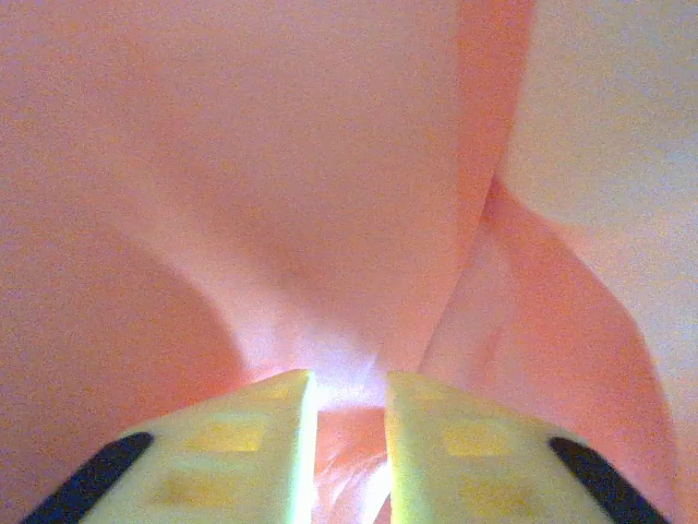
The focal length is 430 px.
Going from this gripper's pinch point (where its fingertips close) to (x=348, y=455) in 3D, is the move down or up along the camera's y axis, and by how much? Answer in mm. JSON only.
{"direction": "down", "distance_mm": 25}

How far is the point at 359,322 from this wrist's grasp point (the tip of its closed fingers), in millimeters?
24

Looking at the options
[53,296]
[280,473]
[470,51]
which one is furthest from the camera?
[470,51]

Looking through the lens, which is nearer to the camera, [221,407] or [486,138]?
[221,407]

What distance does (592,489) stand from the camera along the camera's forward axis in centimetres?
5.3

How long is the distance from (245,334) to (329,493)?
0.053 metres

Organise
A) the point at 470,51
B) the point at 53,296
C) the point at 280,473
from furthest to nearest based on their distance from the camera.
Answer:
the point at 470,51 → the point at 53,296 → the point at 280,473

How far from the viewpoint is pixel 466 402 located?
7.6 centimetres

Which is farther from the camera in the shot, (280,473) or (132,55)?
(132,55)

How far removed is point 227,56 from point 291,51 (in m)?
0.015

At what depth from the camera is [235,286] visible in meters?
0.097

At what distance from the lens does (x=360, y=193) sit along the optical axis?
0.112 meters

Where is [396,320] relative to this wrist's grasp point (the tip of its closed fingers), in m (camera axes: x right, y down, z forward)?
(0.013, -0.012, 0.027)

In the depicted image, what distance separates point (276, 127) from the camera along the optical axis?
97 mm

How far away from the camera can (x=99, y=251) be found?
0.082 m

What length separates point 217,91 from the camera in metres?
0.090

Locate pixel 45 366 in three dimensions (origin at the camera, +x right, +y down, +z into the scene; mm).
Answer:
(-57, 20, 79)

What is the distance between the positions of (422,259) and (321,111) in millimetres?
50

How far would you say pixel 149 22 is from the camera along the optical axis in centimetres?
8.2

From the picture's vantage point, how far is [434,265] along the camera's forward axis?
0.128 metres

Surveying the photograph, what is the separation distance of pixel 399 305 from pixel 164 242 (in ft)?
0.214

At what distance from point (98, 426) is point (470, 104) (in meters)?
0.126

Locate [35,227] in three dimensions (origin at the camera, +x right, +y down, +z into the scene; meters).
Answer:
(-0.056, -0.006, 0.076)

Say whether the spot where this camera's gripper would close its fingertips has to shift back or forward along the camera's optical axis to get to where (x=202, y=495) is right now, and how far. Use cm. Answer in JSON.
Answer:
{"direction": "back", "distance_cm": 3.4}

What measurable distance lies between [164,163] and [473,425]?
3.01 inches

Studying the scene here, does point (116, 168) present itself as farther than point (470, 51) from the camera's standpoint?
No

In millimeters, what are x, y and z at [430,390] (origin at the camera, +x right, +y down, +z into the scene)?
(16, 25, 81)
